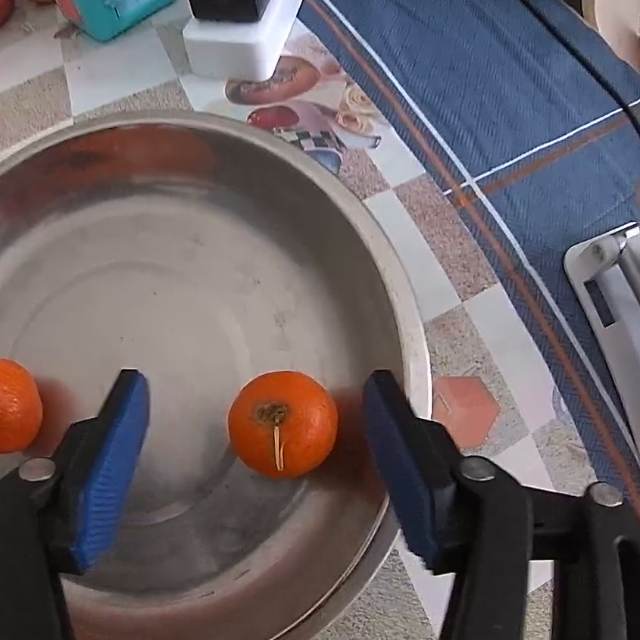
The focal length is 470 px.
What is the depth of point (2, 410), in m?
0.150
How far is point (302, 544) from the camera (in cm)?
14.1
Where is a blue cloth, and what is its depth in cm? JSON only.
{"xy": [482, 81], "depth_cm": 22.8}
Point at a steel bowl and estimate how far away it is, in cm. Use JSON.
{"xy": [172, 225], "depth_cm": 20.7}
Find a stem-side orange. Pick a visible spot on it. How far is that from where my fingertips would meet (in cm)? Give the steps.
Where the fingertips would meet: at (256, 389), depth ≈ 12.9 cm
Stem-side orange: at (282, 424), depth ≈ 13.7 cm
Forward = object depth - fingertip depth = 13.7 - 12.9 = 0.8 cm
Right of the fingertips ≈ 0.8 cm
Down from the fingertips ≈ 1.4 cm
Distance = √(forward² + right² + down²) = √(0.8² + 0.8² + 1.4²) = 1.8 cm
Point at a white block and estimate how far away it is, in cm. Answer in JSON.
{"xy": [246, 36], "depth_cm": 22.3}
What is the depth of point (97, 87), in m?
0.260
